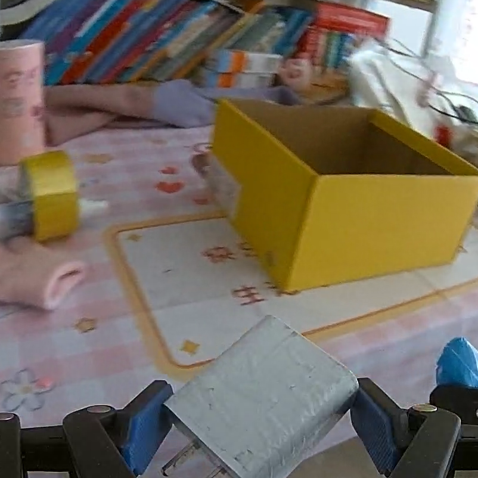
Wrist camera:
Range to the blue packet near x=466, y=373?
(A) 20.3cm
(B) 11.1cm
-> A
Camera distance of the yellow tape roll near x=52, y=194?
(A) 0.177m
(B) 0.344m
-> B
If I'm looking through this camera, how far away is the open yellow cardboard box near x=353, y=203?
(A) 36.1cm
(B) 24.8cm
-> A
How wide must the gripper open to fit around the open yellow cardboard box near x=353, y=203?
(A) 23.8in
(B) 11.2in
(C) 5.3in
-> B
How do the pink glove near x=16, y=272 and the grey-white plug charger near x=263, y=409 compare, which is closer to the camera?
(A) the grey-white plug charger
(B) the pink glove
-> A
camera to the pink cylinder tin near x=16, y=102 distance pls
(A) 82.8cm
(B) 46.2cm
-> B
